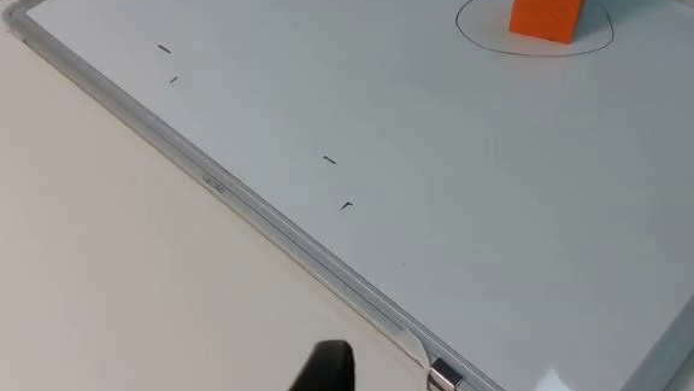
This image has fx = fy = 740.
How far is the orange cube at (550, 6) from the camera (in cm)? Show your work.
Physical size ≈ 4.9 cm
Edges: (515, 0), (580, 12)
Size in the image = √((580 − 515)² + (12 − 0)²) = 66 px
Depth = focal length × physical size ÷ size in the image = 740 × 4.9 ÷ 66 = 54.9 cm
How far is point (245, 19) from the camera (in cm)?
61.6
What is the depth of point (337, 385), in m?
0.10
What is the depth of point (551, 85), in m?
0.55
